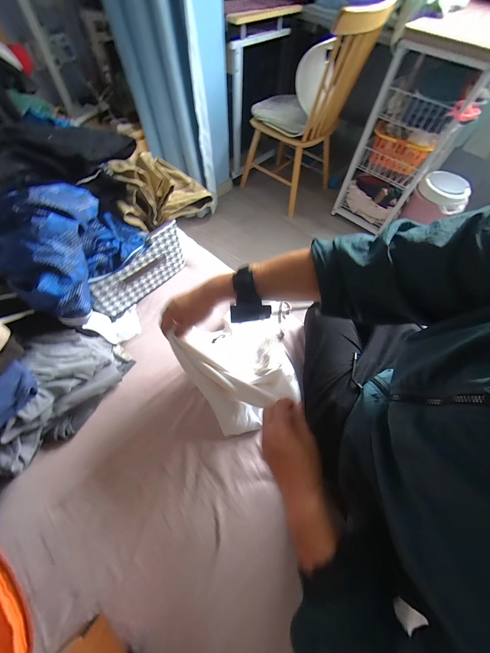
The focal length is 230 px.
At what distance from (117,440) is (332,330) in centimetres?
55.6

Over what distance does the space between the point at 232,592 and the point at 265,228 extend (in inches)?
57.30

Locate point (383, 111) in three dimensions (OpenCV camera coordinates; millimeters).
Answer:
(662, -1031, 1053)

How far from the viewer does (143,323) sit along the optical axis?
0.651 m

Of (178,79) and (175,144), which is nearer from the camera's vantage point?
(178,79)

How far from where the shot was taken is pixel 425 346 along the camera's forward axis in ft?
0.850

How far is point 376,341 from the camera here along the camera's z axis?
53.9 centimetres

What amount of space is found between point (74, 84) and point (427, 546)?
5.715 feet

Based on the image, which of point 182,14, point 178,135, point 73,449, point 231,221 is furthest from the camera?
point 231,221

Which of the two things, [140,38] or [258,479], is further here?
[140,38]

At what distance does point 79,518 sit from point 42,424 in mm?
195

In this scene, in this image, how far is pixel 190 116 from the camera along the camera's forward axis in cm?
100.6

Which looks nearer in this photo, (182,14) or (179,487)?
(179,487)

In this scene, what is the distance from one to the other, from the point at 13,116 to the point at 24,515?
43.07 inches

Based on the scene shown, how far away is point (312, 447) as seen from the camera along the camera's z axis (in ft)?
1.070

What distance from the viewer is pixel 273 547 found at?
0.465 metres

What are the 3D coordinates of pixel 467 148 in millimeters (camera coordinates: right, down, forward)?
(1290, -1038, 1287)

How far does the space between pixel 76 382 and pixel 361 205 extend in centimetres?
160.7

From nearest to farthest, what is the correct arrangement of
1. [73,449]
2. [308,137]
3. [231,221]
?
[73,449] → [308,137] → [231,221]

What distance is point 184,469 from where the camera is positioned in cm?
51.6

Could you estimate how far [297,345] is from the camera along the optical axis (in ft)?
2.088

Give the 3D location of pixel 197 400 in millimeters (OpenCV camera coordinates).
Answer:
(-112, 174, 555)

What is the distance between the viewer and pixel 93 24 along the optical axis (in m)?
0.935
